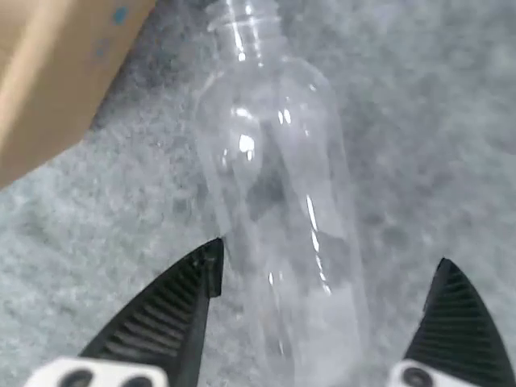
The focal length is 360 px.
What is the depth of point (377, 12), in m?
0.112
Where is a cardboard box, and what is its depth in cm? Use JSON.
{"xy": [65, 47], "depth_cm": 7.4}
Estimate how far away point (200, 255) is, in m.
0.120
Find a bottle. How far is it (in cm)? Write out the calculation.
Location: (293, 221)
Edges: (214, 203), (349, 181)
Apparent size = sqrt((349 - 214)^2 + (203 - 181)^2) = 137 px
Real size: about 5.0 cm
Depth = focal length * real size / apparent size = 360 * 5.0 / 137 = 13.1 cm
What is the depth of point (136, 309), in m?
0.095
